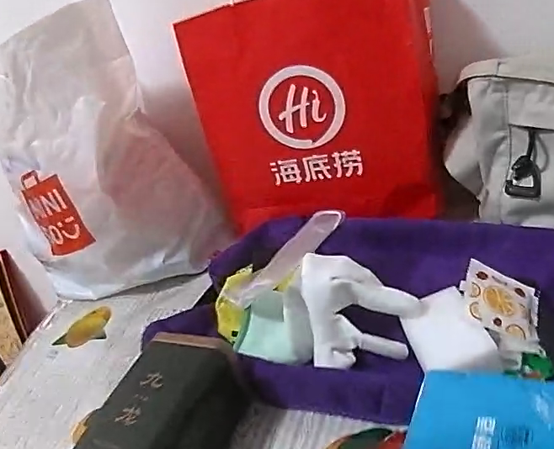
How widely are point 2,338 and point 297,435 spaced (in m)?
0.820

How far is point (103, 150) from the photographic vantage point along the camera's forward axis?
0.508 meters

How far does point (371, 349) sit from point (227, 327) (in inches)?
5.39

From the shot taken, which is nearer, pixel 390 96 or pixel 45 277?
pixel 390 96

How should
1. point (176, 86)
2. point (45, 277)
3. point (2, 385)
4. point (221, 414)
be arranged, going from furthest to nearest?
point (45, 277)
point (176, 86)
point (2, 385)
point (221, 414)

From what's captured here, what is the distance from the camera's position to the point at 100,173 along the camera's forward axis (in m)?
0.508

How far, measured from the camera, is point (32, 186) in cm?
53.0

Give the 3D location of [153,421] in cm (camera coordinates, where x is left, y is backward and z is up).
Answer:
(8.5, -31.3, -11.9)

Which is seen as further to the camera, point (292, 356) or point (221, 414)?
point (292, 356)

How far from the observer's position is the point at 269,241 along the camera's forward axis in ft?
1.825

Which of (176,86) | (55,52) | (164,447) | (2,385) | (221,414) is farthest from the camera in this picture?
(176,86)

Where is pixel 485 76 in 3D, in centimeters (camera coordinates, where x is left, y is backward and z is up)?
(-17.4, -43.0, 14.2)

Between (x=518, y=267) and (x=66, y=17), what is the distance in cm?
49.8

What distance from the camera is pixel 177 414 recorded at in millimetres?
317

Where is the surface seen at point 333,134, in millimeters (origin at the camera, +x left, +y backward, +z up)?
(-52, -505, 89)

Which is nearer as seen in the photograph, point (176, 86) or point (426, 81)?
point (426, 81)

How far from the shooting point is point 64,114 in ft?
1.629

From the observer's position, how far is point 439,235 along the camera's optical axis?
477 mm

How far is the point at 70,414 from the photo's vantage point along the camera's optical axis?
0.454 metres

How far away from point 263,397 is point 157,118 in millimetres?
445

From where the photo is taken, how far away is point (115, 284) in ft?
1.949

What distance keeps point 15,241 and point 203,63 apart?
58.0cm

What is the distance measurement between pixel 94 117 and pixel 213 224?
193mm
